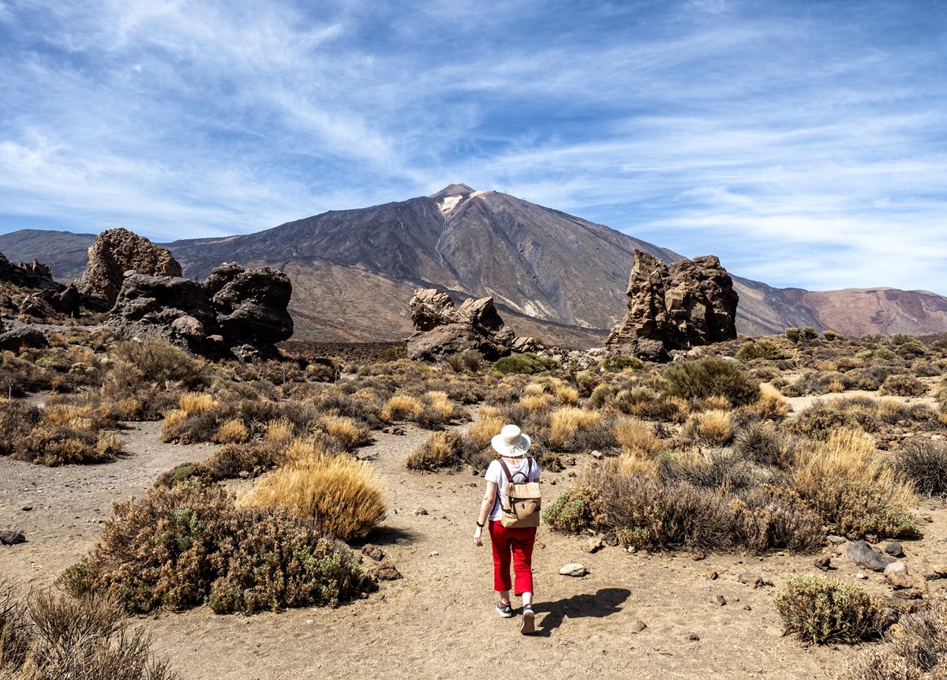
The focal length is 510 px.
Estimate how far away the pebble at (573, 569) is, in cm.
469.1
